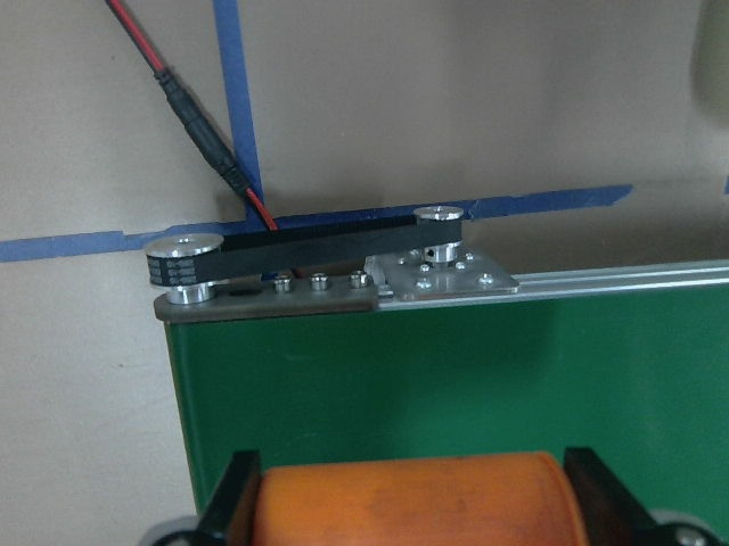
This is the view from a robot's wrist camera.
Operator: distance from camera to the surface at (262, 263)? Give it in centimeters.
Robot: 19.3
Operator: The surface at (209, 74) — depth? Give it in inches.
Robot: 9.1
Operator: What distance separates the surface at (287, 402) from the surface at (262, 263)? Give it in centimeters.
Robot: 5.4
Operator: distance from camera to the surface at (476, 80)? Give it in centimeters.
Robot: 24.3
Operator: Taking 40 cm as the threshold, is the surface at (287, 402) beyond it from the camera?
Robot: Nope.
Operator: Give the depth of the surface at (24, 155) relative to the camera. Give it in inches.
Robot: 9.2
